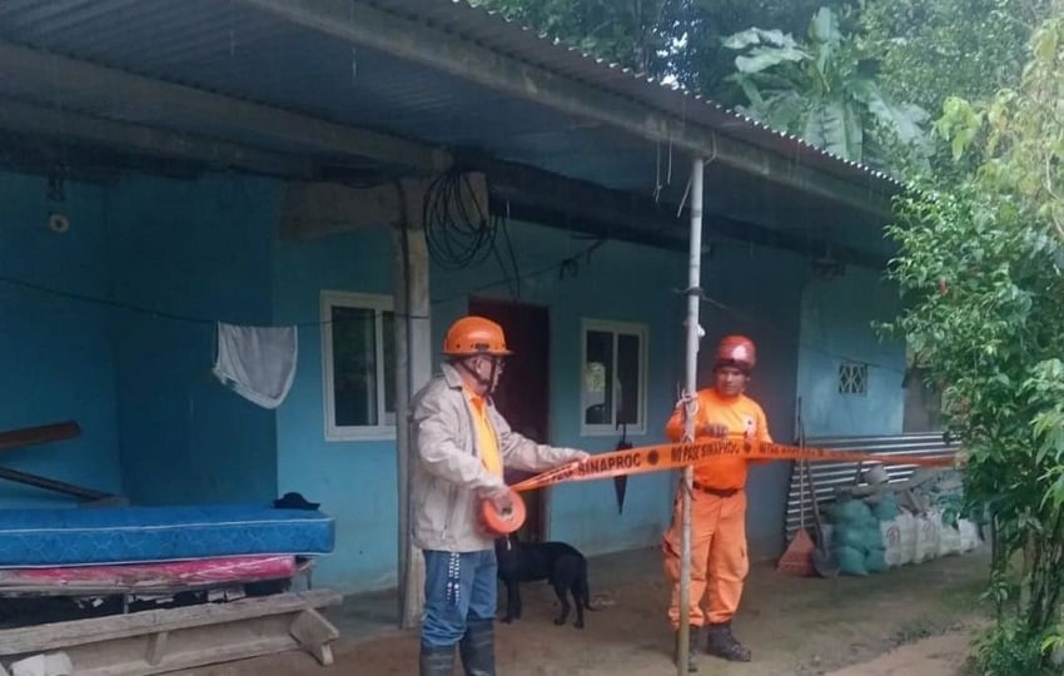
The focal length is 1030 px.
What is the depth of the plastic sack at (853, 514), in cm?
923.4
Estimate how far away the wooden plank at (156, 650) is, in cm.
525.8
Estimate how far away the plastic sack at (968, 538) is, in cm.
1064.1
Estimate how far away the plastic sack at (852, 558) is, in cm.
909.4
